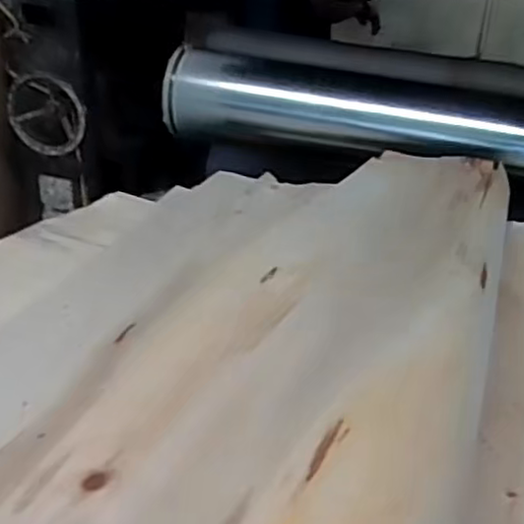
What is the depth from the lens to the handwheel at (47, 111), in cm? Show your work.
Edge pixels: (46, 73), (46, 156)
Real span across the line of sight ≈ 16.4 cm
Apparent span = 156 − 73 = 83 px
Focal length ≈ 670 px
Depth = focal length × real span / apparent span = 670 × 16.4 / 83 = 132.4 cm
